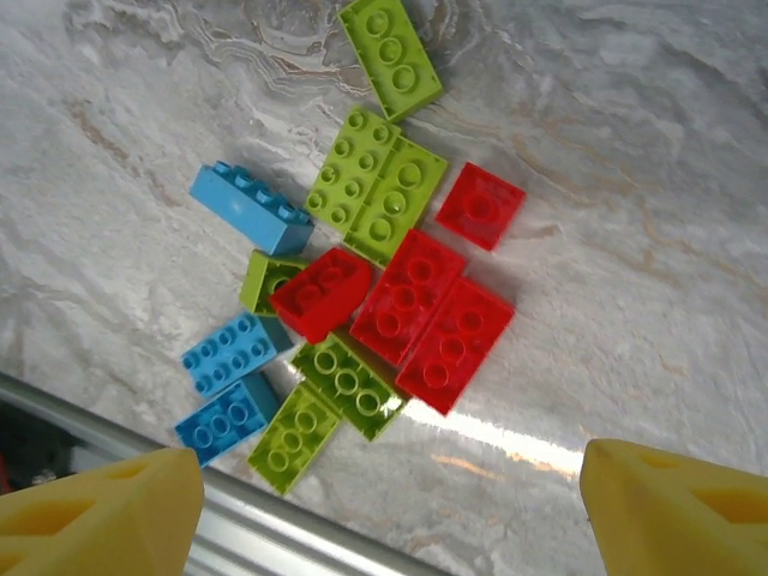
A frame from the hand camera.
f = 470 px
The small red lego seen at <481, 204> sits 22.2cm from the camera.
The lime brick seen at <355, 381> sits 26.0cm from the camera.
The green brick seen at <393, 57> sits 24.1cm from the camera.
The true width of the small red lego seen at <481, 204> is 3.1cm.
